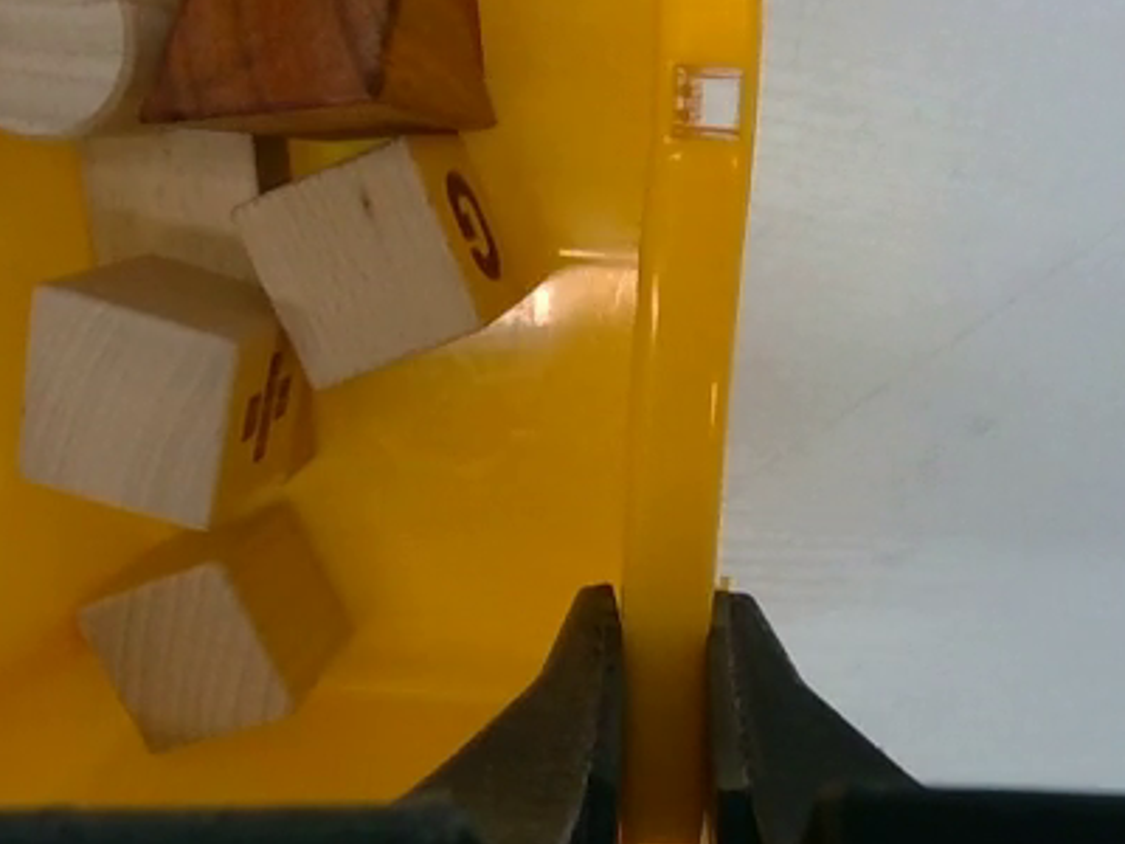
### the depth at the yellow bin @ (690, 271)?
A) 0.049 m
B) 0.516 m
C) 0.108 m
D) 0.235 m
C

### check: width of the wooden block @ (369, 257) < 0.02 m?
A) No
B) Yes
A

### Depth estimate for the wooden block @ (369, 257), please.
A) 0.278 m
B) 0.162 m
B

